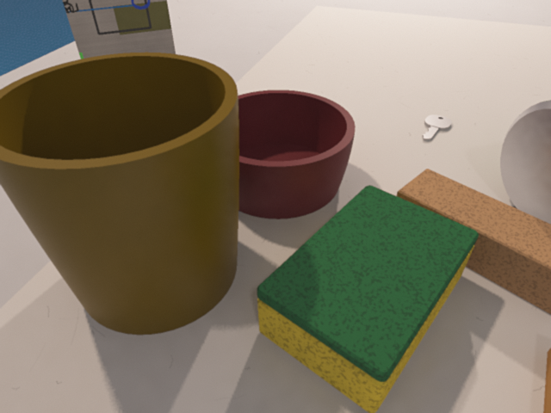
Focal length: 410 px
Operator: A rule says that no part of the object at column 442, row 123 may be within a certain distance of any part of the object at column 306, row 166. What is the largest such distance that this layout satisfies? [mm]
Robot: 78 millimetres.
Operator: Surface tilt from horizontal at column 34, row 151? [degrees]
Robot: 87 degrees.
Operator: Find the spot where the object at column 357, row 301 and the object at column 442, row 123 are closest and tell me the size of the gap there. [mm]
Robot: 116 millimetres.
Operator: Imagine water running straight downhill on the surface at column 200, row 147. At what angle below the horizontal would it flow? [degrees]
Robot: 88 degrees.
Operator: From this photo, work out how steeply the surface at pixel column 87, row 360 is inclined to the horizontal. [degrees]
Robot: 0 degrees.
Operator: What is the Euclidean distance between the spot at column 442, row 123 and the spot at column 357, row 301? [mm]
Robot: 224 millimetres.
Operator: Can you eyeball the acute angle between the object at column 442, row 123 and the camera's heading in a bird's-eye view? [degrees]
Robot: 35 degrees.
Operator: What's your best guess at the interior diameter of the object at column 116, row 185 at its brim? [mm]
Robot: 87 millimetres.
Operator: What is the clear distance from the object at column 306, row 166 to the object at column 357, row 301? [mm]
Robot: 22 millimetres.
